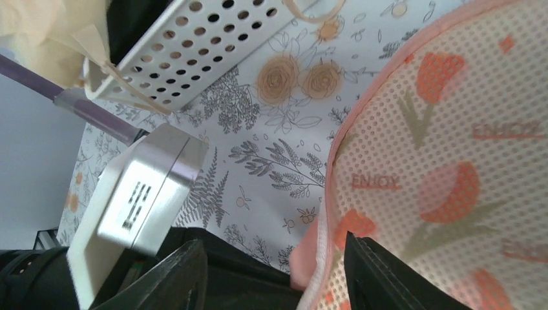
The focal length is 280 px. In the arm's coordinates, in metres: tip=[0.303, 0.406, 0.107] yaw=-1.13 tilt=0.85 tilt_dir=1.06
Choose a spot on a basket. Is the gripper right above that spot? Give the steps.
Basket: at (204, 35)
Going straight down, the gripper lands at: (339, 244)
Error right in the image: about -0.090 m
Error up in the image: about 0.145 m
Image right, in the arm's axes = (cos(yaw), sin(yaw)) = (cos(-1.13), sin(-1.13)) = (0.427, -0.904)
Image up, in the arm's axes = (-sin(yaw), cos(yaw)) = (0.904, 0.427)
Move = error right * image right + error up * image up = -0.090 * (0.427, -0.904) + 0.145 * (0.904, 0.427) = (0.093, 0.143) m
Target = tip + move = (0.303, 0.406) + (0.093, 0.143) = (0.396, 0.549) m
Length of the move = sqrt(0.093^2 + 0.143^2) = 0.171 m
Lined up (within 0.02 m)? 0.171 >= 0.02, so no
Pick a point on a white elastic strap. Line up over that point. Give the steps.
White elastic strap: at (327, 16)
Going straight down, the gripper lands at: (339, 244)
Error right in the image: about -0.014 m
Error up in the image: about 0.158 m
Image right, in the arm's axes = (cos(yaw), sin(yaw)) = (cos(-1.13), sin(-1.13)) = (0.427, -0.904)
Image up, in the arm's axes = (-sin(yaw), cos(yaw)) = (0.904, 0.427)
Move = error right * image right + error up * image up = -0.014 * (0.427, -0.904) + 0.158 * (0.904, 0.427) = (0.137, 0.080) m
Target = tip + move = (0.303, 0.406) + (0.137, 0.080) = (0.440, 0.486) m
Length of the move = sqrt(0.137^2 + 0.080^2) = 0.159 m
Lined up before the move (within 0.02 m)? 0.159 >= 0.02, so no
